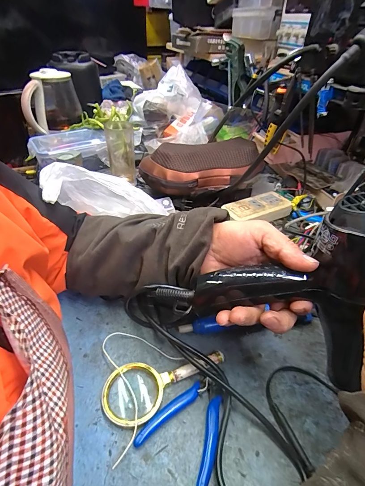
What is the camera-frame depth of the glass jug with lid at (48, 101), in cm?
91.7
